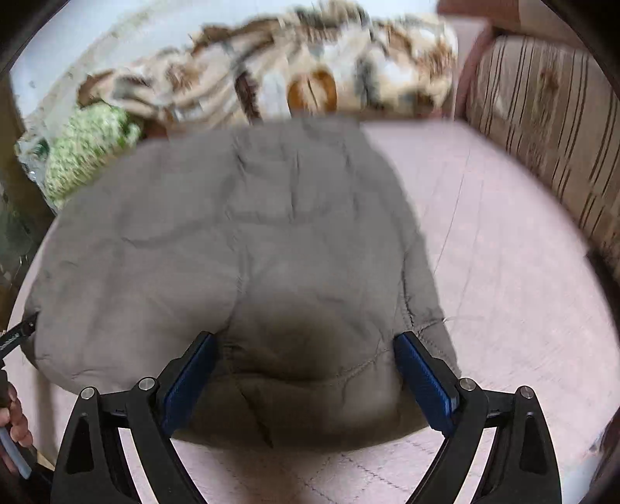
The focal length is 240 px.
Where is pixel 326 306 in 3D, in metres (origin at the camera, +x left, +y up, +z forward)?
(-0.010, -0.019, 0.114)

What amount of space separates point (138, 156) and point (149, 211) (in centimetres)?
14.2

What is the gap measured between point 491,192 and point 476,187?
2.9cm

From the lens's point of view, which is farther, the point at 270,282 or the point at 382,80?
the point at 382,80

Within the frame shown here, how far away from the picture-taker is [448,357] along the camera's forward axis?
0.10 m

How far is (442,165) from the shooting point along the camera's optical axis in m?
0.32

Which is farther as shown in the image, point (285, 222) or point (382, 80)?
point (382, 80)

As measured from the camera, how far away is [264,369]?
104 mm

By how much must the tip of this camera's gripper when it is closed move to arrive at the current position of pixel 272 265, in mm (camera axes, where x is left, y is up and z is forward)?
(20, 37, 3)

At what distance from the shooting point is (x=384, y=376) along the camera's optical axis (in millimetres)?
97

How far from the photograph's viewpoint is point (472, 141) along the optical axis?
377mm

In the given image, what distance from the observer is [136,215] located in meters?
0.15

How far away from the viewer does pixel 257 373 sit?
0.10m

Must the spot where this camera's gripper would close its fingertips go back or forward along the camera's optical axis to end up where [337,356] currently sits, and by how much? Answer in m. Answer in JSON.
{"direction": "back", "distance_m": 0.027}

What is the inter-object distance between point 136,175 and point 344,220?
22.0 cm

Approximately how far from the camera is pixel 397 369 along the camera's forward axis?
3.84 inches

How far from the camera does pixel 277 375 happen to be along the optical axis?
10.2 cm

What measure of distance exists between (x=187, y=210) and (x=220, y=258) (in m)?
0.05

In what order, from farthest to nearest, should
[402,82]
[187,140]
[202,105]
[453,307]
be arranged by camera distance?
[202,105], [402,82], [187,140], [453,307]

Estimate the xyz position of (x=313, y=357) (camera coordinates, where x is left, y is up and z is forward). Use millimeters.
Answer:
(-3, -41, 104)

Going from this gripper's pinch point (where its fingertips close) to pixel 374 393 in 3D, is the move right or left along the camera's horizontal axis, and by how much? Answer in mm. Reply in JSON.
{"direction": "right", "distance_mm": 30}

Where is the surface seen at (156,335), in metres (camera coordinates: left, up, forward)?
(0.085, -0.039, 0.111)

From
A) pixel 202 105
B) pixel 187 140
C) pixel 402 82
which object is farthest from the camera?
pixel 202 105

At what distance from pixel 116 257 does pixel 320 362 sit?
159 mm

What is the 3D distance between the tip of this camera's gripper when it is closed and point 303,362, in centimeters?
2.7

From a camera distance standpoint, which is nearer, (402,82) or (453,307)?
(453,307)

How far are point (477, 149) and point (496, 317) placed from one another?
1.287ft
